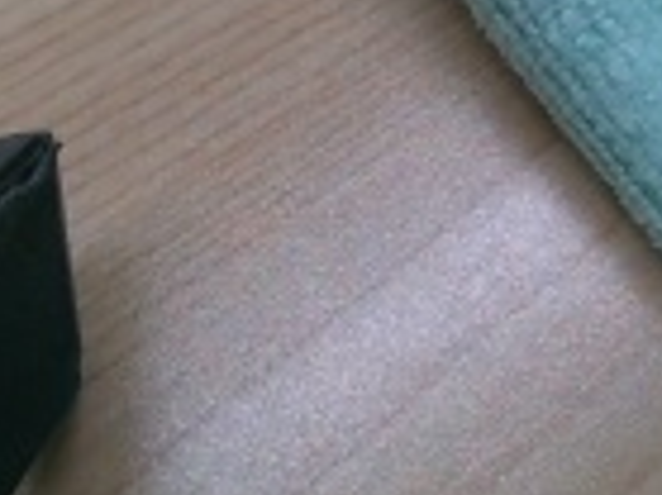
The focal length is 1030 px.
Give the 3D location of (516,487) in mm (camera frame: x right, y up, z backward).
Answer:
(17, -22, -95)

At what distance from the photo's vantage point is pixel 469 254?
0.104 metres

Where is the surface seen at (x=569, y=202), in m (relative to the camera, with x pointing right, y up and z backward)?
(0.024, 0.005, -0.103)

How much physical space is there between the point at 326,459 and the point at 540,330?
0.079 feet

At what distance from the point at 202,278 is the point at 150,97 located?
0.022 meters

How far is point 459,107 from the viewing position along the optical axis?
0.362ft

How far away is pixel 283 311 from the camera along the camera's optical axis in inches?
4.05

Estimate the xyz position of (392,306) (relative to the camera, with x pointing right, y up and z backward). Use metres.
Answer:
(0.006, -0.006, -0.102)

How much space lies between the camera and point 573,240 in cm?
10.3

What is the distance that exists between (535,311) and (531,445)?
0.043 ft

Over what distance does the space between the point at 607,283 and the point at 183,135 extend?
0.047m

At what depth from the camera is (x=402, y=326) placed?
0.101 meters

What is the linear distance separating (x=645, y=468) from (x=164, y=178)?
0.184ft

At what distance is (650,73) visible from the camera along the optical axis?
0.316 feet

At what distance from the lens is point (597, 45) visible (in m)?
0.097

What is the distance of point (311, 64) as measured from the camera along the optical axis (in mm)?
114

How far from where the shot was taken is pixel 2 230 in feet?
0.265

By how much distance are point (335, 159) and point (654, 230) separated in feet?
0.111
